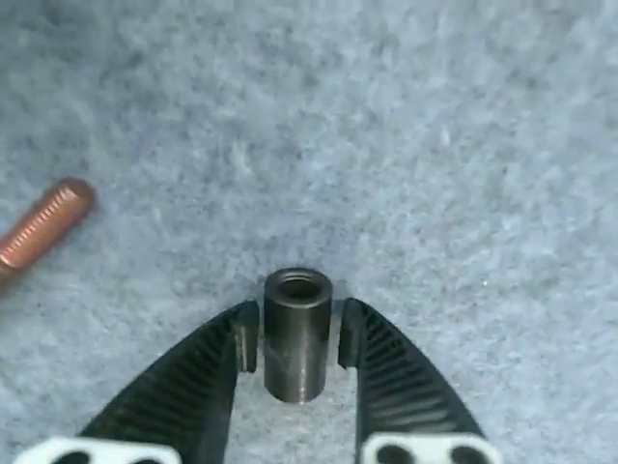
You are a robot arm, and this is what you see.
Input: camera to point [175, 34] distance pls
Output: 0.092 meters
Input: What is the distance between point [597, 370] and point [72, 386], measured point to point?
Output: 0.159 meters
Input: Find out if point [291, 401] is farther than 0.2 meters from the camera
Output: No
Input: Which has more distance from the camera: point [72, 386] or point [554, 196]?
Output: Point [72, 386]
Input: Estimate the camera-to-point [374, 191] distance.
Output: 0.107 meters
